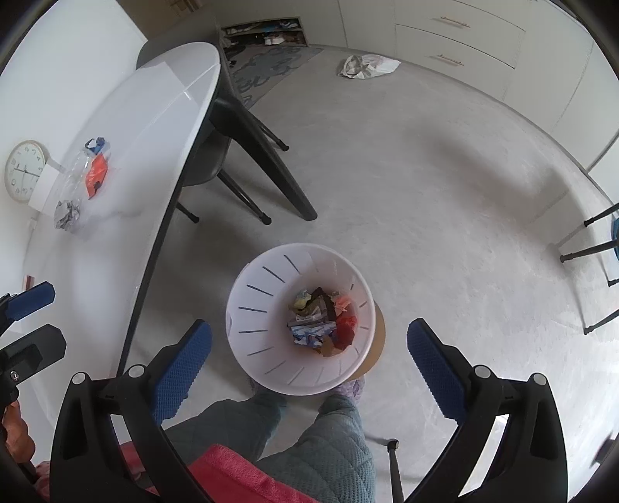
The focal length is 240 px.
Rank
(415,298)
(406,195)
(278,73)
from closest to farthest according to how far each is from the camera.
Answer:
(415,298) < (406,195) < (278,73)

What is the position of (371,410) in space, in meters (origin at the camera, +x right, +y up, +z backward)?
(0.234, -0.569, -0.724)

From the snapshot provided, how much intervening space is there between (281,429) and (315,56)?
92.49 inches

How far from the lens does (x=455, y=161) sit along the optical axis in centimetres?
90.8

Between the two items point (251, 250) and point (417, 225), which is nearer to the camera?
point (417, 225)

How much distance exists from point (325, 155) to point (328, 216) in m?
0.328

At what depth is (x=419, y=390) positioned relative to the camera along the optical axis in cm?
70.4

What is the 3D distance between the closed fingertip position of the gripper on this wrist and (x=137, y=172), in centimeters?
29.5

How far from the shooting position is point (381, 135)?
103.3cm

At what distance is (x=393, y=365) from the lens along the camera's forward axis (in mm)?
757

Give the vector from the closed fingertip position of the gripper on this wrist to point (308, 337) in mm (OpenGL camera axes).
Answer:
(0, -146, -383)

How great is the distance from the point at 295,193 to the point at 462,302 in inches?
28.84

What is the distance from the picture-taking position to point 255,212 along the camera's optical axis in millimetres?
986

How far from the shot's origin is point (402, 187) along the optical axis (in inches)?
36.81

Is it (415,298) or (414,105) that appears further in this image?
(414,105)

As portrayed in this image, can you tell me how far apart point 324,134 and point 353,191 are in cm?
38.2

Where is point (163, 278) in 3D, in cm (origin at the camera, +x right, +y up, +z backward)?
(-76.8, -11.9, -109.3)

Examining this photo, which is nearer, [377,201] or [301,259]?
[301,259]

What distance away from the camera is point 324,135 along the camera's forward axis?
1107mm

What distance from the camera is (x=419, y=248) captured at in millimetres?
852

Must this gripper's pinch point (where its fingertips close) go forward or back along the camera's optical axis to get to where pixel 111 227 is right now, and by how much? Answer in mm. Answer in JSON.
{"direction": "forward", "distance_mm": 99}

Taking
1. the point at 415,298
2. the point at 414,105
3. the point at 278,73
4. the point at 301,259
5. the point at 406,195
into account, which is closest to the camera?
the point at 301,259

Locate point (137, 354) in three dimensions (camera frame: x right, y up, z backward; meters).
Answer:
(-0.968, -0.560, -1.011)

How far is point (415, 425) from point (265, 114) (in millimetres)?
1752

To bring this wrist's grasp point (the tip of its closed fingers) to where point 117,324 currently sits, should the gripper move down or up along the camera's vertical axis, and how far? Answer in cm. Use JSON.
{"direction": "down", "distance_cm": 3.6}

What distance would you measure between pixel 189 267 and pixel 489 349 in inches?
54.13

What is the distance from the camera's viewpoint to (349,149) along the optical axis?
1047mm
